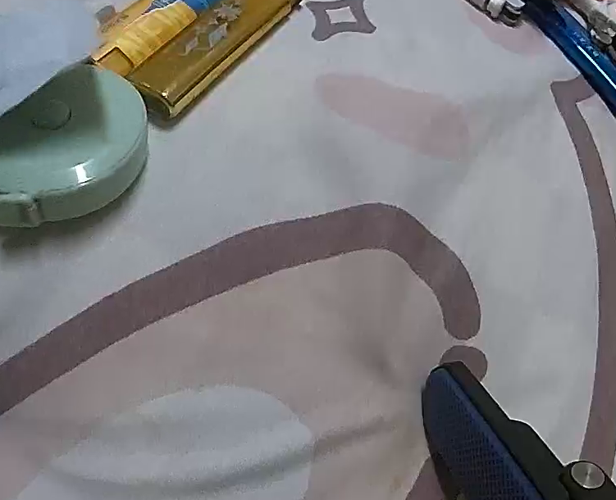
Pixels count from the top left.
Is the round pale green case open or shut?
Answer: It is shut.
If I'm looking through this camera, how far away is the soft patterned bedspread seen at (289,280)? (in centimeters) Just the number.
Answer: 11.3
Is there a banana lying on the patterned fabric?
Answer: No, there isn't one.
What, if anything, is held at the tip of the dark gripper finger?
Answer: Nothing can be seen held at the tip of the gripper finger.
